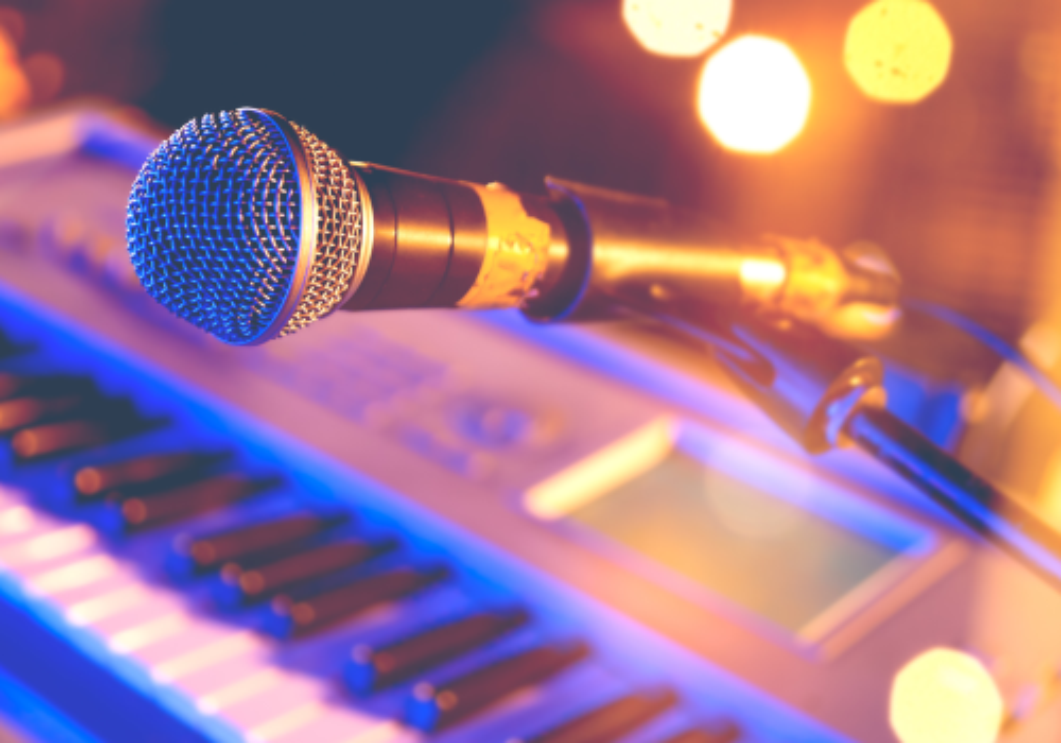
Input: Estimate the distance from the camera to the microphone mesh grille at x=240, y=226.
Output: 29.5 cm
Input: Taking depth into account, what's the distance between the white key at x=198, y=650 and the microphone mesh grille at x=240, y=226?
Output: 19.3 cm
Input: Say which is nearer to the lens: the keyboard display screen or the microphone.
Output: the microphone
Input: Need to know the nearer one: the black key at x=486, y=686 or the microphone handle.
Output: the microphone handle
